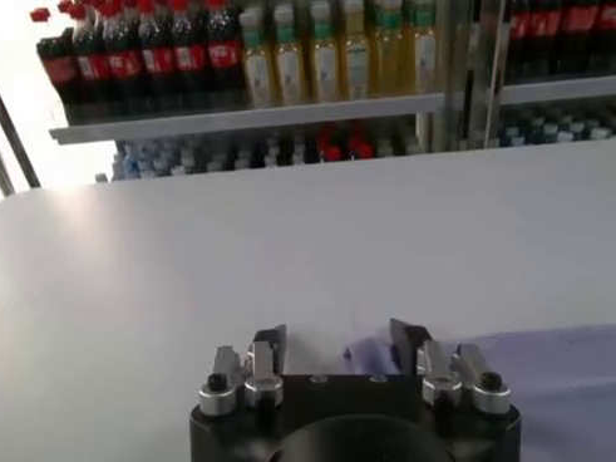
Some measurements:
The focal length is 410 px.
Estimate the camera's range to the spot at x=614, y=273. In cm, please. 25.0 cm
Is the spot at x=423, y=274 further away from the camera than the spot at x=42, y=443? (yes/no) Yes
Please tell me the depth of the spot at x=284, y=296 as seen from the camera. In cm, please. 26.2 cm
Of the two, the spot at x=182, y=147 and the spot at x=193, y=77, which is closest to the camera? The spot at x=193, y=77
Is the spot at x=398, y=42 more than 54 cm from where the picture was taken? (yes/no) Yes
